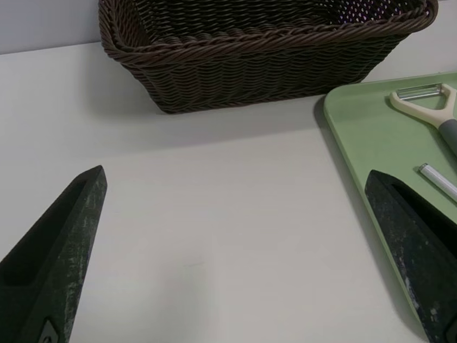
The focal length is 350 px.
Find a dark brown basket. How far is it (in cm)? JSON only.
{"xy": [221, 49], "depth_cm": 28.3}
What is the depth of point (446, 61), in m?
0.412
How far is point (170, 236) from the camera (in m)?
0.299
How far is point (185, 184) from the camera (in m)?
0.329
